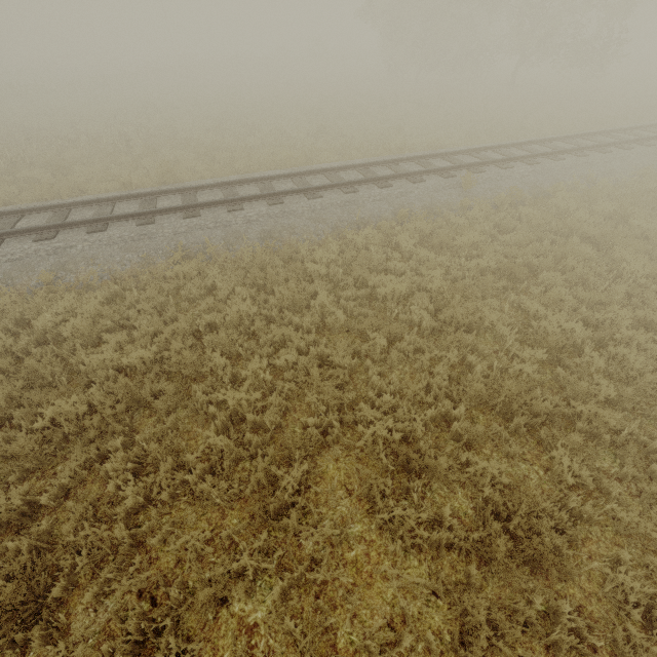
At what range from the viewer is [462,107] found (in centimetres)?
2217

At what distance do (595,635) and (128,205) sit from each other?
42.9 feet

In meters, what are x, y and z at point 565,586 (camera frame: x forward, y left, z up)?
(3.64, -2.62, -2.86)

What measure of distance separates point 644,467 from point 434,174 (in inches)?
397

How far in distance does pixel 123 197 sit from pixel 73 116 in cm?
1853

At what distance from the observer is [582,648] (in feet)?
10.1

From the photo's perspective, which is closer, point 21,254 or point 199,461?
point 199,461

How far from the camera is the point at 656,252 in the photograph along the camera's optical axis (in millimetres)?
8406

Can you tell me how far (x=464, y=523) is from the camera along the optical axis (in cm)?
412

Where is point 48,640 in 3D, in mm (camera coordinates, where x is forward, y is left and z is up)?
(3387, 2884, -3212)

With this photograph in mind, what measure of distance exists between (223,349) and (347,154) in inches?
514

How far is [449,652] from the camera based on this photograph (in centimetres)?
323

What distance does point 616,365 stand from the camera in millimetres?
5750

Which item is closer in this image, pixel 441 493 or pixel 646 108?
pixel 441 493

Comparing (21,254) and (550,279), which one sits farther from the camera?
(21,254)

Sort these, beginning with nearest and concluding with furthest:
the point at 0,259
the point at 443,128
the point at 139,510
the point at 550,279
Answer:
the point at 139,510, the point at 550,279, the point at 0,259, the point at 443,128

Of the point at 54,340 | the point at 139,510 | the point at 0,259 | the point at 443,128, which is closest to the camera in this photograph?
the point at 139,510

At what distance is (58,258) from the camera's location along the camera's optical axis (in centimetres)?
811

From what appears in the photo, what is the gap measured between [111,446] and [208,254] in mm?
5174

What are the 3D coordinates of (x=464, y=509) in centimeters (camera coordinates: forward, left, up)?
(424, -175, -234)

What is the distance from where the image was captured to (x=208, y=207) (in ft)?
31.7

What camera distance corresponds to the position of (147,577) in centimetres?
378
